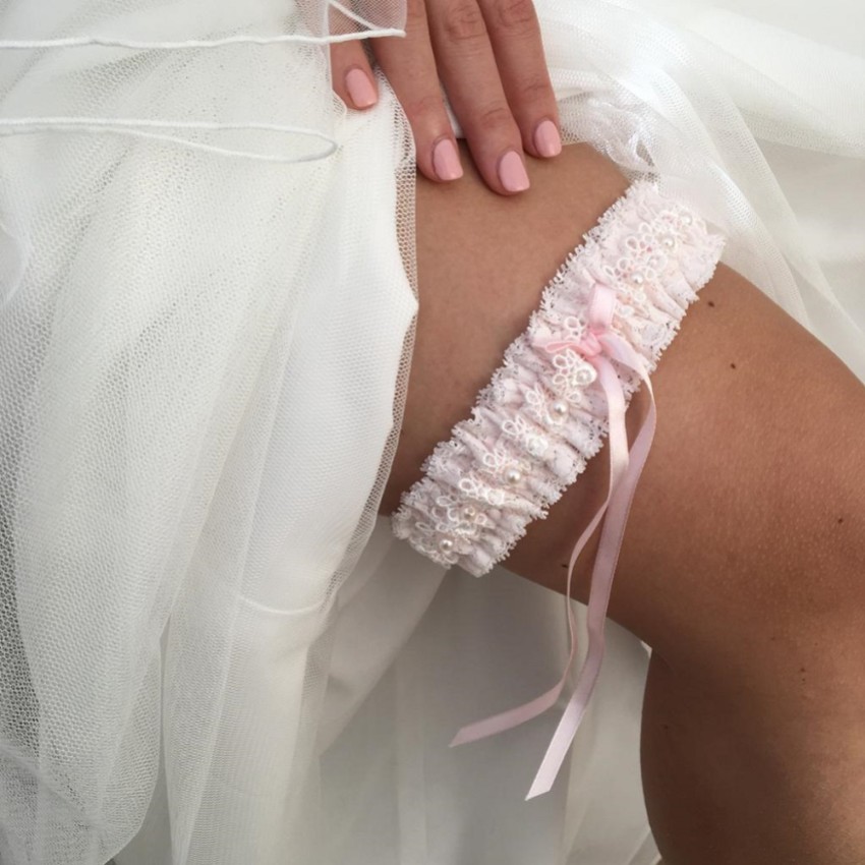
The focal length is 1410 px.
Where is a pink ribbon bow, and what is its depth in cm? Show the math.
Pixel: (610, 539)
Edge pixels: (540, 792), (614, 291)
Size in the image = √((614 − 540)² + (792 − 291)²) = 506 px
Real size ≈ 16.9 cm
Depth = focal length × real size ÷ size in the image = 1410 × 16.9 ÷ 506 = 47.1 cm
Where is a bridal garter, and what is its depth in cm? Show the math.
Pixel: (565, 420)
Edge pixels: (458, 741), (651, 186)
Size in the image = √((651 − 458)² + (741 − 186)²) = 588 px
Real size ≈ 19.6 cm
Depth = focal length × real size ÷ size in the image = 1410 × 19.6 ÷ 588 = 47.0 cm
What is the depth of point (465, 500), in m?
0.473
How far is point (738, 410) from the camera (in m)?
0.482
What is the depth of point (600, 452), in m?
0.476
